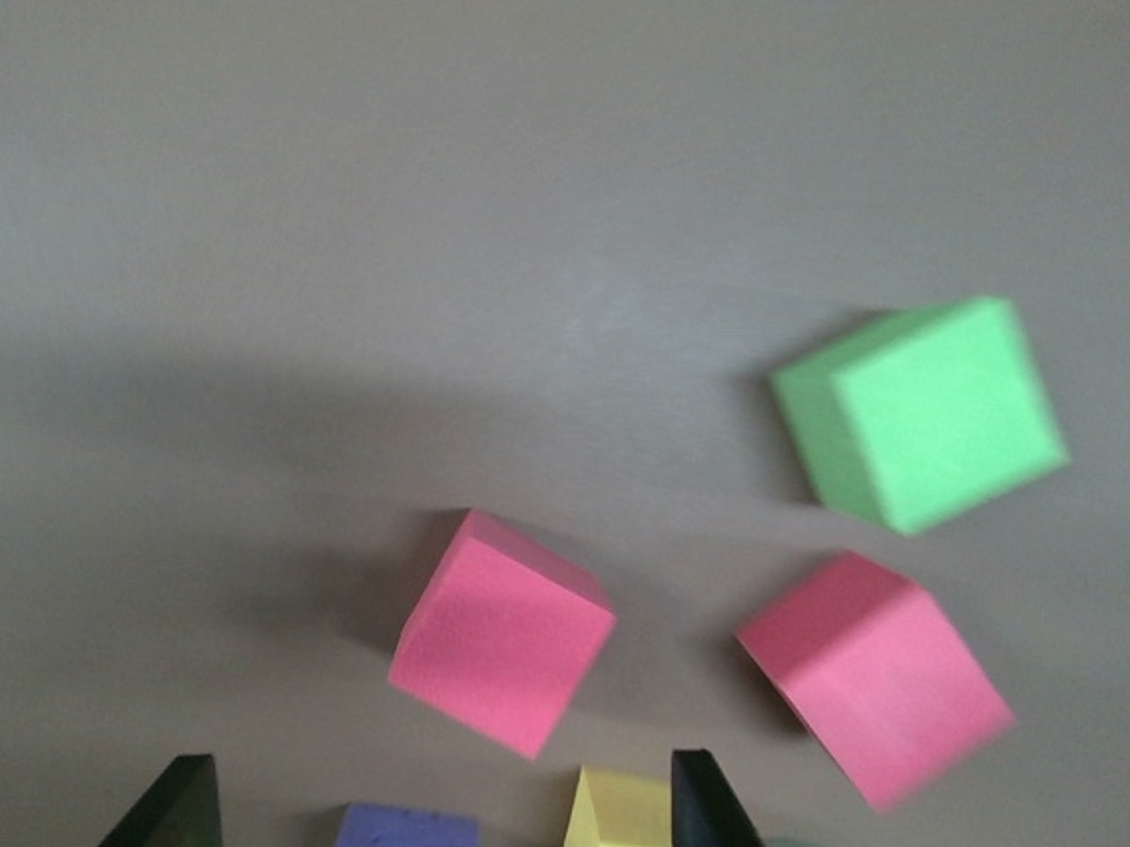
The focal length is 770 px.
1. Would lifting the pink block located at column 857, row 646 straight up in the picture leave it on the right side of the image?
yes
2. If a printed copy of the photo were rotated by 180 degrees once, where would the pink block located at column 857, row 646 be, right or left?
left
